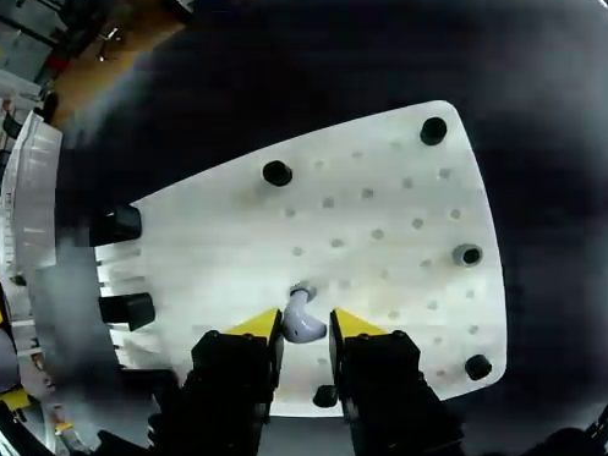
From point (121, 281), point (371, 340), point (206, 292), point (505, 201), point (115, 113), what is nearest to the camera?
point (371, 340)

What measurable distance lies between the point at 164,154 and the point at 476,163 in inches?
8.07

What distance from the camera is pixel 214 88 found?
6.36 inches

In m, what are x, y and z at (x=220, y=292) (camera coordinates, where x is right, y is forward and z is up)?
(-0.048, 0.141, -0.038)

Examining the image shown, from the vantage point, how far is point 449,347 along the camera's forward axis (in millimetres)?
105

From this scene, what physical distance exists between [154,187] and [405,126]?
17.5cm

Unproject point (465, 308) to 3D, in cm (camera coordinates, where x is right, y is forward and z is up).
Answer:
(7.8, 10.4, -4.0)

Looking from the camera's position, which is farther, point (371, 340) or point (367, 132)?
point (367, 132)

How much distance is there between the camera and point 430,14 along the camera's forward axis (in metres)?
0.118

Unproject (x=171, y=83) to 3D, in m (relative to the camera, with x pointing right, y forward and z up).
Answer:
(-0.116, 0.178, 0.123)

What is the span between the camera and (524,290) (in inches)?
3.88

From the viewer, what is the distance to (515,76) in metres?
0.101

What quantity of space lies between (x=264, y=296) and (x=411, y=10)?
0.696 feet

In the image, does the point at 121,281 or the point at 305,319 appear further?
the point at 121,281

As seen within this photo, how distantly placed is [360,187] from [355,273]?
4.1 cm

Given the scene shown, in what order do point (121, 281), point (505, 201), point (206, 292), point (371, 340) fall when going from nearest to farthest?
point (371, 340)
point (505, 201)
point (206, 292)
point (121, 281)

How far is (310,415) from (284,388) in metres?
0.024

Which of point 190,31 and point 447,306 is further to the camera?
point 190,31

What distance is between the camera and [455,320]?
4.13 inches

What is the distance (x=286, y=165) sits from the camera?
0.438ft

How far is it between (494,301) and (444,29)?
0.170m

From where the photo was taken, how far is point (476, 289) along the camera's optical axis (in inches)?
4.05

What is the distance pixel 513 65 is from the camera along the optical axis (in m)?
0.101
